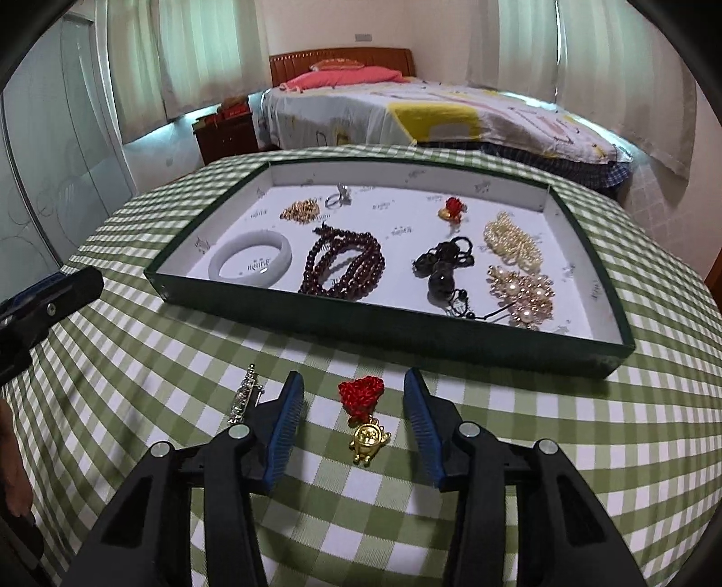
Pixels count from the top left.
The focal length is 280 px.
For the log: distance between the red ornament near (359, 396) and the tray near (397, 196) (millimeters)? A rough figure will do. Use a full sentence.
Answer: The Euclidean distance from the red ornament near (359, 396) to the tray near (397, 196) measures 214 millimeters.
Determine the physical width of the red ornament near (359, 396). Use millimeters. A rough figure will do. Use a full sentence.
Answer: Width-wise, the red ornament near (359, 396) comes in at 18 millimeters.
At what distance from the camera does the red ornament near (359, 396) appear (millimeters)? A rough figure will do. Use a full sentence.
Answer: In this image, the depth of the red ornament near (359, 396) is roughly 124 millimeters.
What depth would a depth sensor at the camera report for the tray (millimeters)? A rough figure will do. Use a full sentence.
Answer: From the viewpoint of this photo, the tray is 264 millimeters away.
